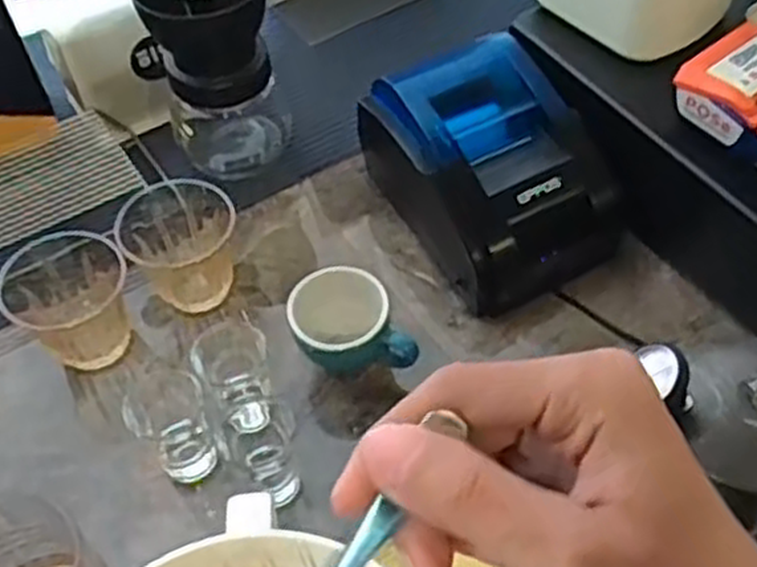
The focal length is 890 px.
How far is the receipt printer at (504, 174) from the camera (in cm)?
65.1
